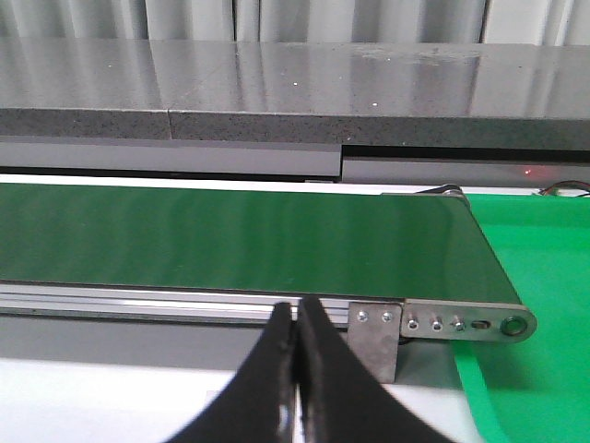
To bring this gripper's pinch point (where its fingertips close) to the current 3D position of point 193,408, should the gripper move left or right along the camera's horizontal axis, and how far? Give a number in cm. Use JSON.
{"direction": "left", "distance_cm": 6.7}

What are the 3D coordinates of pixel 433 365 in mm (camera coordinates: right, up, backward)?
(101, -111, -327)

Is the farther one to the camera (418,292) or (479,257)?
(479,257)

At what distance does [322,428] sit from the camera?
0.064 meters

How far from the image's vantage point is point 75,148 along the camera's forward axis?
61.1 centimetres

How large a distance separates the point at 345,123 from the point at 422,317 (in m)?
0.320

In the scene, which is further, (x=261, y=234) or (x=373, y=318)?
(x=261, y=234)

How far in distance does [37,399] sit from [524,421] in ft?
1.029

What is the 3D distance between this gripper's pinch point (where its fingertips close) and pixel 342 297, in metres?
0.177

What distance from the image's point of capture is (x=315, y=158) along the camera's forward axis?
596 millimetres

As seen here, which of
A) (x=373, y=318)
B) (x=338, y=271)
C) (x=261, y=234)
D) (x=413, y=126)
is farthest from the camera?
(x=413, y=126)

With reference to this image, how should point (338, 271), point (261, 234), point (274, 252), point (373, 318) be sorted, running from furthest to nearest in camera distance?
1. point (261, 234)
2. point (274, 252)
3. point (338, 271)
4. point (373, 318)

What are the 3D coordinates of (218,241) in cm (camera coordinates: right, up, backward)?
(-5.7, -2.3, -34.7)

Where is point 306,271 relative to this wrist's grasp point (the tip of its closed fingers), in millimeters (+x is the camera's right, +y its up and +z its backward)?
(7, -10, -196)

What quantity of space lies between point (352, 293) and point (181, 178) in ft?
1.296

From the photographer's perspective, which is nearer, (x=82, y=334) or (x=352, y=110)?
(x=82, y=334)

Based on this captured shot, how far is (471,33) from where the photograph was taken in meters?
1.053

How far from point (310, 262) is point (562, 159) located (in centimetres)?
43.1

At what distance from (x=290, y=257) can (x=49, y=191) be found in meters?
0.249

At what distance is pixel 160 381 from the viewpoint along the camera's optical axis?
1.040ft

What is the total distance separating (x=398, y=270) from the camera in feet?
1.024

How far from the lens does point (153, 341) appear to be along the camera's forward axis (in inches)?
13.82

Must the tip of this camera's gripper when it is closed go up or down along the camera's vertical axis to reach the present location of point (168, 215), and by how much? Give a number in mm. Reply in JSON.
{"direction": "up", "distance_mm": 28}

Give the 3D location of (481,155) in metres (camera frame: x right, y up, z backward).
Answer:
(0.242, 0.070, -0.582)

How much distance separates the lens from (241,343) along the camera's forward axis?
34.9cm

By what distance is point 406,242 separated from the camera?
345mm
